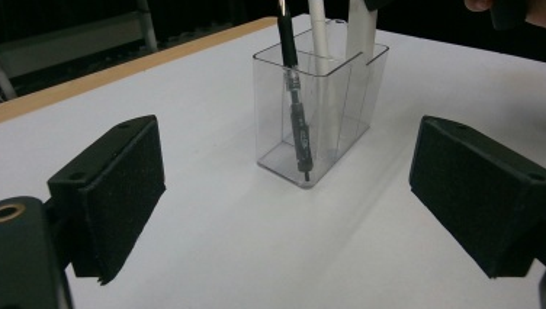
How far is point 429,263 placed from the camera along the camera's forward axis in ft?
0.699

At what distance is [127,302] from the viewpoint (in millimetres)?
190

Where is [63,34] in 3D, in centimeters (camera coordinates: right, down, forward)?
(-105.0, -60.3, 152.0)

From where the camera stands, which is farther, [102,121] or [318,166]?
[102,121]

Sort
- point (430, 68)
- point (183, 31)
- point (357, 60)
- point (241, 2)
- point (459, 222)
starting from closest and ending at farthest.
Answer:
1. point (459, 222)
2. point (357, 60)
3. point (430, 68)
4. point (241, 2)
5. point (183, 31)

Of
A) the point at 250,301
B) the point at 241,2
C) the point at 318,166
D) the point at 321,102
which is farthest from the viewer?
the point at 241,2

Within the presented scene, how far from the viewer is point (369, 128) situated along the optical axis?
1.113ft

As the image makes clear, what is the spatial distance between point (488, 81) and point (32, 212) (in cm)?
50.6

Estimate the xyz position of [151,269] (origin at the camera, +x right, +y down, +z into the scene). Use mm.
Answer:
(-80, 76, 207)

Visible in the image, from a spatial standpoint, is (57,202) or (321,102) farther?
(321,102)

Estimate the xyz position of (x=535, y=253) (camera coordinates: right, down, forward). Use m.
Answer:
(0.059, 0.022, 0.073)

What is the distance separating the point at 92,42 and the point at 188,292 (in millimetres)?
1829

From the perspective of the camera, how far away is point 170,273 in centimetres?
20.5

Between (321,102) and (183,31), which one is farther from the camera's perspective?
(183,31)

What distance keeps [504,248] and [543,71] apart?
51.0 cm

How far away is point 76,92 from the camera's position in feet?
1.439

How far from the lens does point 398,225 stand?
0.238 m

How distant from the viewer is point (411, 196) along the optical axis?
261mm

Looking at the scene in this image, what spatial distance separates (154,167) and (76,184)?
0.030 meters

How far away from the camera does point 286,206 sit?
0.251 m

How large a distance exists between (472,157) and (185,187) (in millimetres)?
225

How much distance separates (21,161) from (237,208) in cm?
21.9

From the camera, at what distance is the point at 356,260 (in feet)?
0.703
